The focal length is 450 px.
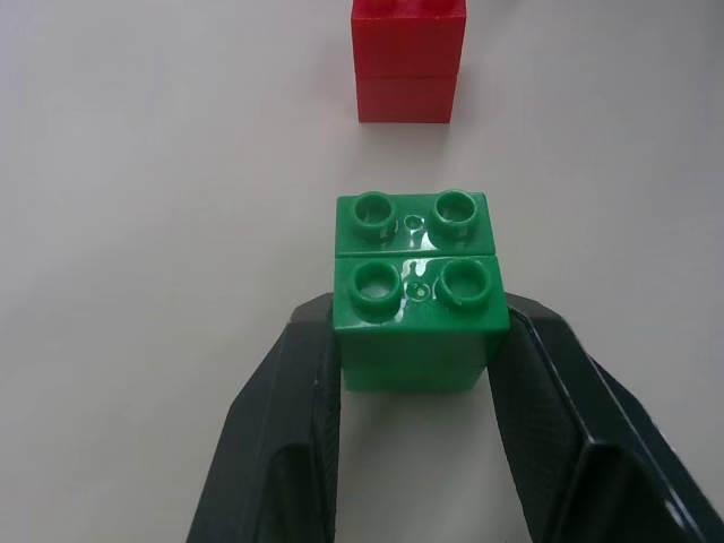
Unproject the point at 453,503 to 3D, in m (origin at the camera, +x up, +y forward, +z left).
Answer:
(-0.047, 0.089, -0.018)

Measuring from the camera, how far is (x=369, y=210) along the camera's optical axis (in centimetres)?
9.4

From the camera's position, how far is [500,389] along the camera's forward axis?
0.087 m

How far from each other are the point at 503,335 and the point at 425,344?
14 mm

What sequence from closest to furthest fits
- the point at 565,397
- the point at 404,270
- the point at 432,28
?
the point at 565,397 < the point at 404,270 < the point at 432,28

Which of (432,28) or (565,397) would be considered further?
(432,28)

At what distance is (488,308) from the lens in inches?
3.18

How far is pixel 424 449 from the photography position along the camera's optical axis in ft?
0.311

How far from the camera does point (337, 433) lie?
81mm

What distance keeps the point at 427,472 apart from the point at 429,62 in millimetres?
114

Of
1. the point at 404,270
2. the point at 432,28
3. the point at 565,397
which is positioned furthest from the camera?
the point at 432,28

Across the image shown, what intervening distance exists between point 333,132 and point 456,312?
3.81 inches

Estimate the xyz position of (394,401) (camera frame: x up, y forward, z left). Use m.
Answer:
(-0.029, 0.100, -0.007)

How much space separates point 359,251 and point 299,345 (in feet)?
0.081

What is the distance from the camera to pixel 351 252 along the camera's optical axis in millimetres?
90

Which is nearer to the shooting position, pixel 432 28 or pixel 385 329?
pixel 385 329

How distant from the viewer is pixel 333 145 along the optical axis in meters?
0.152

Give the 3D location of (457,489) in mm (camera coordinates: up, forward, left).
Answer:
(-44, 90, -19)

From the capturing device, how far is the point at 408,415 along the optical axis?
98mm

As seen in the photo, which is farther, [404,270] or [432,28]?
[432,28]

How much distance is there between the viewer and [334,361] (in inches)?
3.13

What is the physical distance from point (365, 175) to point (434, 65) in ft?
0.129

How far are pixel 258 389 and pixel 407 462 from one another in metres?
0.043
